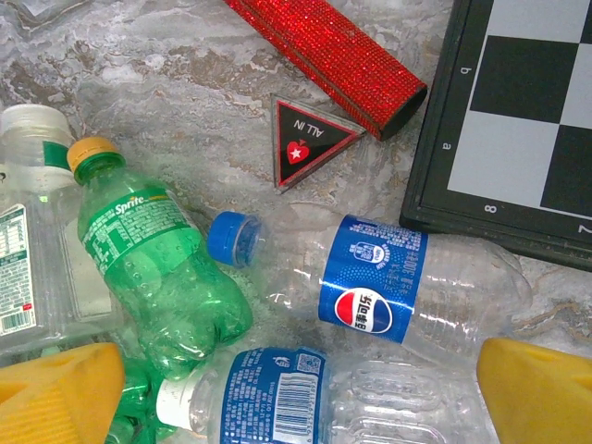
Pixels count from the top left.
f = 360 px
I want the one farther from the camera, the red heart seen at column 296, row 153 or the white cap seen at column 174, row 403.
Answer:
red heart
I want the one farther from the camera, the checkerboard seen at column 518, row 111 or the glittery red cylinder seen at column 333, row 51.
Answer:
glittery red cylinder
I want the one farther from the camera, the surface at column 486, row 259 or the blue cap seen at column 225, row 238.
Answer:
blue cap seen at column 225, row 238
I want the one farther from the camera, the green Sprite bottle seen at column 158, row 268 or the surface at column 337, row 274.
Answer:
green Sprite bottle seen at column 158, row 268
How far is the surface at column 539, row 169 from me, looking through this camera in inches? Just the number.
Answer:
6
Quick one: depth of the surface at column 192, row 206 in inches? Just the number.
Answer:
10
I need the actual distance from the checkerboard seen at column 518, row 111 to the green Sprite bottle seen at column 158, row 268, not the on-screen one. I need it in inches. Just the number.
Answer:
8
